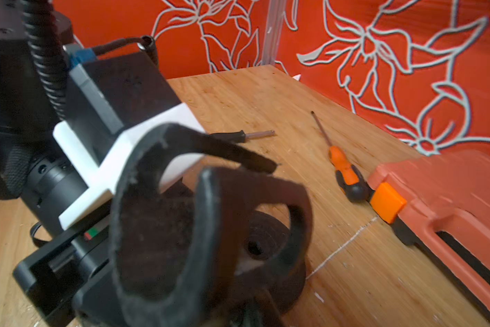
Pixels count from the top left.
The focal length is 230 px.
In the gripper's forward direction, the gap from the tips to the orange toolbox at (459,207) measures 14 cm.
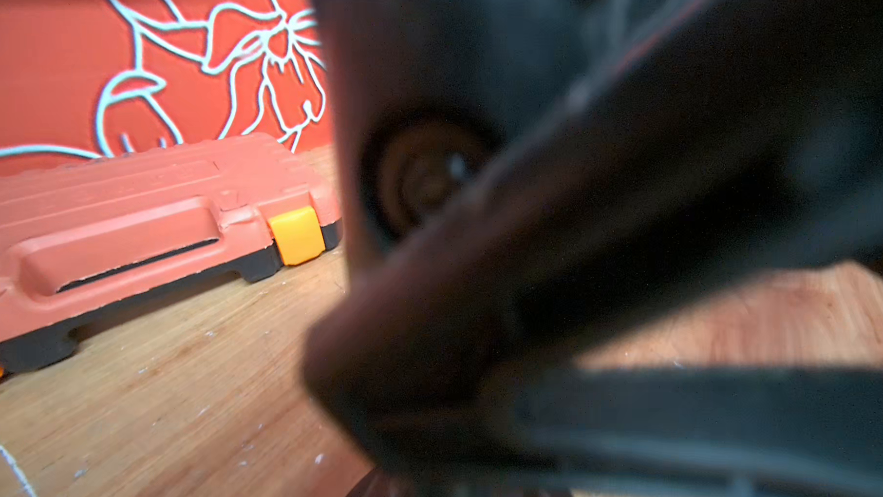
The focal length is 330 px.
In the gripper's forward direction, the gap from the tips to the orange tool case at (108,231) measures 14 cm.
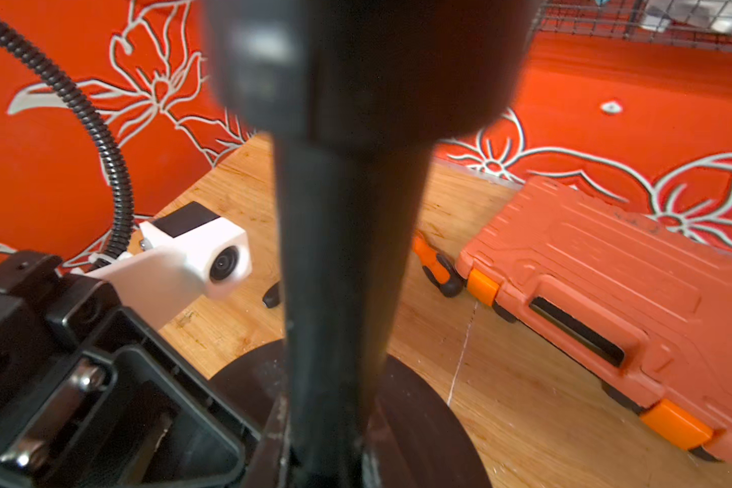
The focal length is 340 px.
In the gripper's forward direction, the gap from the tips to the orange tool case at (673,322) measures 19 cm.
